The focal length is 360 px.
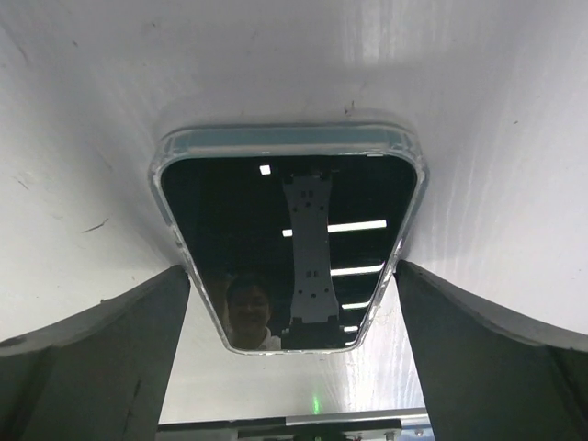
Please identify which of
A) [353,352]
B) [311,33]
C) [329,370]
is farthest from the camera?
[329,370]

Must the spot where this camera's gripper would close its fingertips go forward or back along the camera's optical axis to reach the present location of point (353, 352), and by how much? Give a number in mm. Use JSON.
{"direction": "forward", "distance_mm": 86}

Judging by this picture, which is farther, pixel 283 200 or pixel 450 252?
pixel 450 252

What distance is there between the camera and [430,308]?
112mm

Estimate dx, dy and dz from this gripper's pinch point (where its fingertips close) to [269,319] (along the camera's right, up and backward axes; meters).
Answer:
(-0.010, -0.025, -0.015)

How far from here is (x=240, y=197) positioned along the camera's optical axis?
4.05 inches

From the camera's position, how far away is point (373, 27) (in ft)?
0.251

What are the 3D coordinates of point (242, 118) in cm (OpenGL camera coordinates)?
(-1.4, 2.8, -9.4)

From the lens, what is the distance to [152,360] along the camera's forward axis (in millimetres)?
111

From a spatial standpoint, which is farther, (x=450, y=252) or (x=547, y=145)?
(x=450, y=252)

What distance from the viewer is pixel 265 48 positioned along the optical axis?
0.261 feet

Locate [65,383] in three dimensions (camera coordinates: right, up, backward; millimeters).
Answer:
(-45, -31, -70)

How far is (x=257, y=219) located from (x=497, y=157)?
0.074 metres

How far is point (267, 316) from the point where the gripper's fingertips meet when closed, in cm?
2.9

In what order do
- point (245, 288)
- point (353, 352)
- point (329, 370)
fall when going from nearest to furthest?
point (245, 288) < point (353, 352) < point (329, 370)

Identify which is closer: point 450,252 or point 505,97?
point 505,97

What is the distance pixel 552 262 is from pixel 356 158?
11.7 centimetres

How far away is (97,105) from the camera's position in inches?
3.53

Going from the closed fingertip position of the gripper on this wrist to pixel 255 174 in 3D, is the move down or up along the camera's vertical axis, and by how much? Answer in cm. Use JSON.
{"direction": "up", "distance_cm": 3.1}

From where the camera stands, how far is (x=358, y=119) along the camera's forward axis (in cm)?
9.5

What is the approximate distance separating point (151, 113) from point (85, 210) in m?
0.051

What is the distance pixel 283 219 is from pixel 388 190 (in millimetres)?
32

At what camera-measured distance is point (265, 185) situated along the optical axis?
99 mm

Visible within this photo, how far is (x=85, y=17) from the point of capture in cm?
7.4

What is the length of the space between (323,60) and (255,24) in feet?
0.055

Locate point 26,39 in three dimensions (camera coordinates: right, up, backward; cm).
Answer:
(-5.8, 4.0, -7.7)
